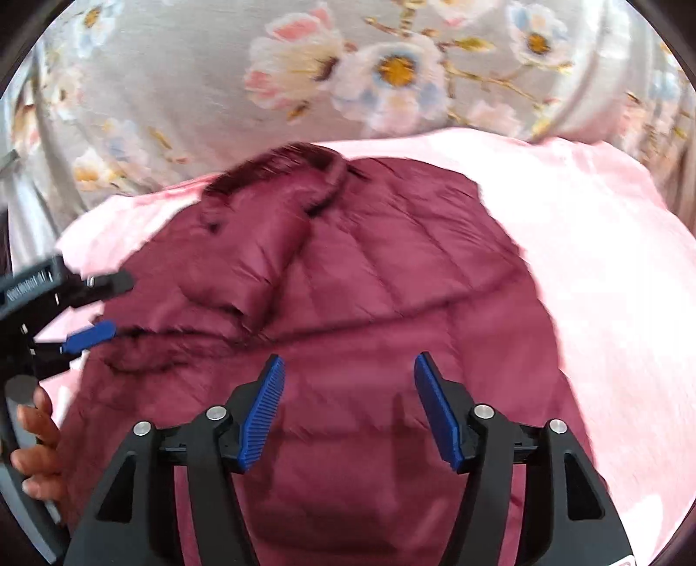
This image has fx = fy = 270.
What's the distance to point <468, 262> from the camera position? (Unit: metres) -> 0.214 metres.
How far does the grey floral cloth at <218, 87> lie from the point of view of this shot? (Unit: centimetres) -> 32.2 centimetres.
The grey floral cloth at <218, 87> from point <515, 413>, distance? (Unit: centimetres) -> 56.7 centimetres.
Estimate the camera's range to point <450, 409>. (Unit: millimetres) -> 78 millimetres.
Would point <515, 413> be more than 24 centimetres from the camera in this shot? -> No.
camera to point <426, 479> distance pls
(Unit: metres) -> 0.114 metres.
